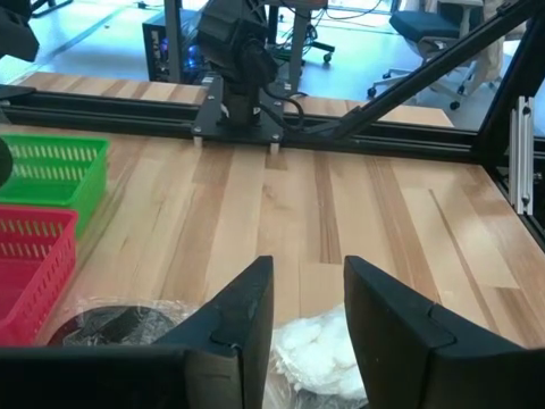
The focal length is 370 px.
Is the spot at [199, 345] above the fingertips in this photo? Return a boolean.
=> false
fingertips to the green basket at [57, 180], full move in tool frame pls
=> left: 266 millimeters, down: 56 millimeters and forward: 305 millimeters
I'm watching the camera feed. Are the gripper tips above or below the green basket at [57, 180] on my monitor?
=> below
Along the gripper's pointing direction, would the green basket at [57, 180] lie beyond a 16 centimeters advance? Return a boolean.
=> true
